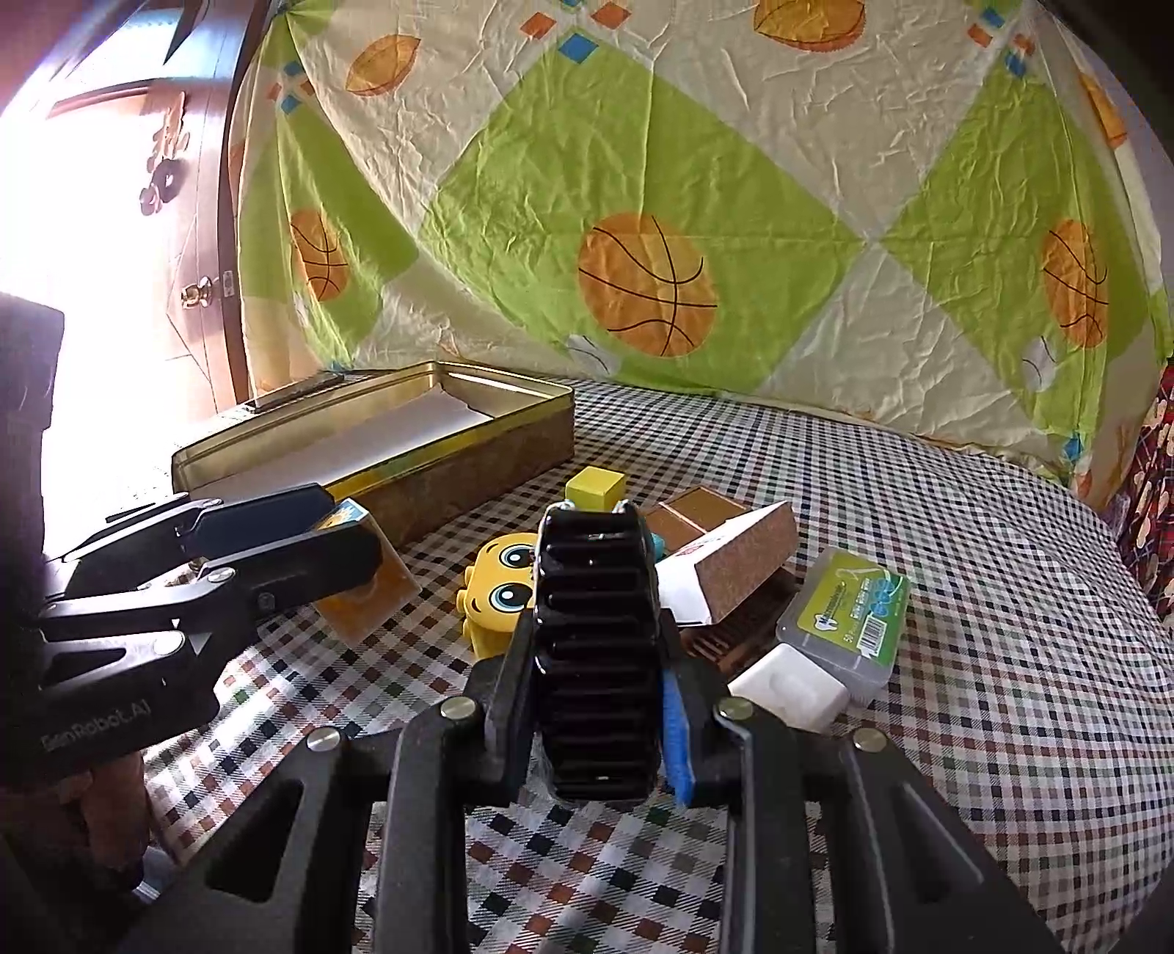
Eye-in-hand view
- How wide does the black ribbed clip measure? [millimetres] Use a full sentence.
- Side to side, the width of the black ribbed clip is about 28 mm.
